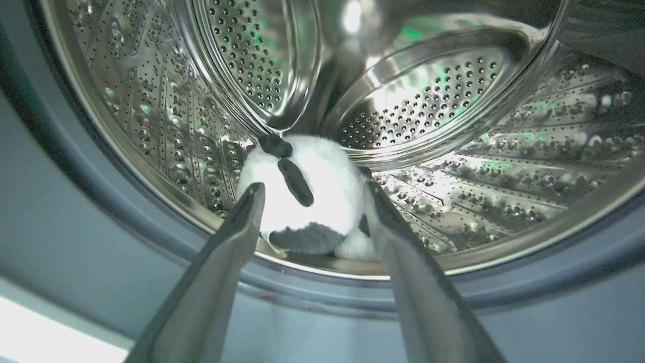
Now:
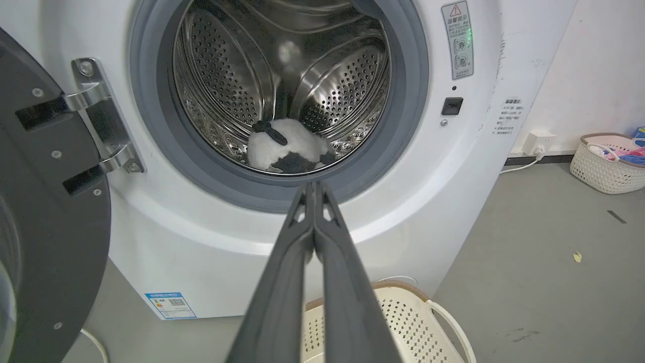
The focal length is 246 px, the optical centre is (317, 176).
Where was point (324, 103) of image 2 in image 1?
[386, 113]
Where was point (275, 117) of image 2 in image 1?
[304, 115]
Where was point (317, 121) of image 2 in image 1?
[365, 135]
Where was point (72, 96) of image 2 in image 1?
out of view
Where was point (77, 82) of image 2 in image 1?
out of view
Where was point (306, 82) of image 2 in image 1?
[372, 77]
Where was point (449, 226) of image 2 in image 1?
out of view
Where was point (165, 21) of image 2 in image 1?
out of view
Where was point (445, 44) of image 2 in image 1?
out of view
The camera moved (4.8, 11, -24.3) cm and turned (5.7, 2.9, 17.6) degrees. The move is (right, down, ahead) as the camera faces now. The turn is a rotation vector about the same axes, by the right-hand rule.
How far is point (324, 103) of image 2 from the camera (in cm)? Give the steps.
In image 1: (386, 113)
Lens distortion: small
Corrected for the turn = (386, 113) rotated by (-5.7, -2.9, -17.6) degrees = (354, 123)
Disparity in x = 354 - 324 = 30 px
Pixels from centre = 354 - 317 = 37 px
Depth = (focal length · move right - pixels from centre · move ahead) / disparity = (246 · 4.8 - 37 · (-24.3)) / 30 = (1180.8 - (-899.1)) / 30 = 2079.9 / 30 = 69.3 cm
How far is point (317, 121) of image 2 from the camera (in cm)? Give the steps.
In image 1: (365, 135)
Lens distortion: small
Corrected for the turn = (365, 135) rotated by (-5.7, -2.9, -17.6) degrees = (341, 149)
Disparity in y = 149 - 121 = 28 px
Pixels from centre = 149 - 176 = -27 px
Depth = (focal length · move down - pixels from centre · move ahead) / disparity = (246 · 11 - (-27) · (-24.3)) / 28 = (2706 - 656.1) / 28 = 2049.9 / 28 = 73.2 cm
